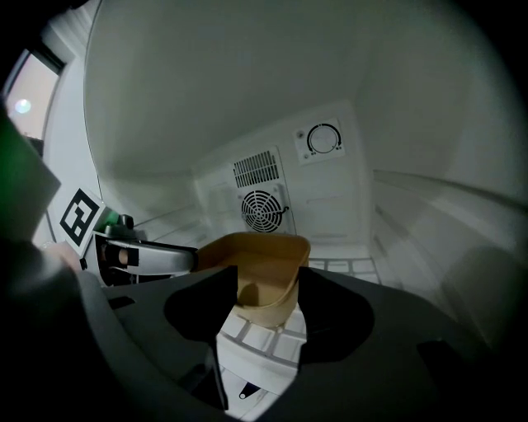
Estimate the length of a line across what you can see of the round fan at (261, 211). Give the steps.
Real size: about 7.9 cm
Edges: (242, 202), (280, 221)
Apparent size = sqrt((280 - 242)^2 + (221 - 202)^2) = 42 px
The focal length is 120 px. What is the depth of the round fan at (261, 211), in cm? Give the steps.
Depth = focal length * real size / apparent size = 120 * 7.9 / 42 = 22.6 cm
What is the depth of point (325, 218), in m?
0.179
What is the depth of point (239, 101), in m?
0.112
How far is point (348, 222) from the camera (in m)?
0.163
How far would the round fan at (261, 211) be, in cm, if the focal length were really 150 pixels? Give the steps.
Depth = focal length * real size / apparent size = 150 * 7.9 / 42 = 28.2 cm
